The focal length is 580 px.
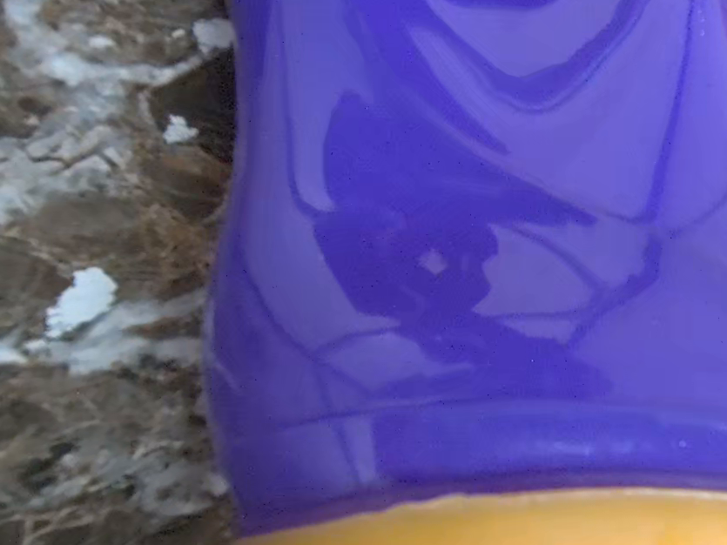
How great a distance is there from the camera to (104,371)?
11.1 centimetres

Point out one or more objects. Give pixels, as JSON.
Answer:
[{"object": "purple rubber boot", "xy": [475, 144]}]

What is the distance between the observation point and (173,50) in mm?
131

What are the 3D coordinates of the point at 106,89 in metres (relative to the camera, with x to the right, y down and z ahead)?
(-0.046, -0.032, 0.125)

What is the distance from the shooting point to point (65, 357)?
0.363 ft

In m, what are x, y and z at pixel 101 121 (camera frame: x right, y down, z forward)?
(-0.046, -0.026, 0.123)

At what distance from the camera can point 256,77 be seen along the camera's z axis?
126 millimetres

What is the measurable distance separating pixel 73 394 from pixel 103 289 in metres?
0.017

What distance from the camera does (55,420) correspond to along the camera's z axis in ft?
0.352

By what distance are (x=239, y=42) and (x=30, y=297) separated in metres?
0.060

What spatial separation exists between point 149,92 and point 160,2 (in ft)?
0.065

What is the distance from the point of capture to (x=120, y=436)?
4.31 inches

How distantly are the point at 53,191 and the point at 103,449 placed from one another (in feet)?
0.141

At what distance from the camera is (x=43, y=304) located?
0.367 feet

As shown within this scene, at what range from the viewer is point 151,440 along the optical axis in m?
0.111
